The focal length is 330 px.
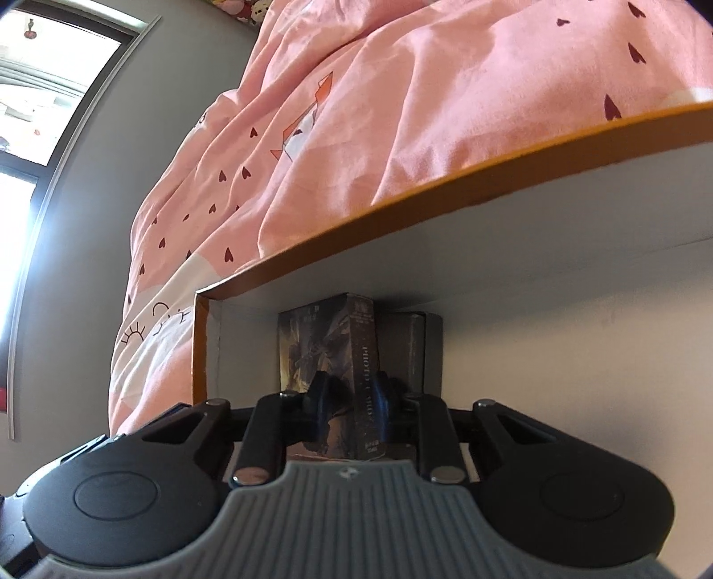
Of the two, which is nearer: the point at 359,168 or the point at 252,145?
the point at 359,168

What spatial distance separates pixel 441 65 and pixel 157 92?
1.420m

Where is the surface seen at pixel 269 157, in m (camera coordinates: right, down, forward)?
(-0.089, -0.157, 0.338)

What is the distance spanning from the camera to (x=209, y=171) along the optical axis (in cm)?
37.9

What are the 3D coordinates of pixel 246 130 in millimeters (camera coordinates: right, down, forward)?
(-131, -214, 368)

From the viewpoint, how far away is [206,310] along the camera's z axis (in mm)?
166

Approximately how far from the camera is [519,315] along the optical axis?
0.163 m

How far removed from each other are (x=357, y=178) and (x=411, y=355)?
0.440 ft

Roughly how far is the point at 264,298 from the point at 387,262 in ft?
0.236

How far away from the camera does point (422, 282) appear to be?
15.8 cm

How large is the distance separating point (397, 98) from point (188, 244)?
0.282 m

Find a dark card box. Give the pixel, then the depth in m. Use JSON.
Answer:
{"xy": [329, 338], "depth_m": 0.173}

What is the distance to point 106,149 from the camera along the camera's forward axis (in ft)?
3.044

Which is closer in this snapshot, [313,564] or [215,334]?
[313,564]

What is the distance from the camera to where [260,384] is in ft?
0.607

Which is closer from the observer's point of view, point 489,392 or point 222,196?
point 489,392

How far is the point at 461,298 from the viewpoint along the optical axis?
18.5 cm

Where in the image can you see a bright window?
(26, 133)

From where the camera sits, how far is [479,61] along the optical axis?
0.183m
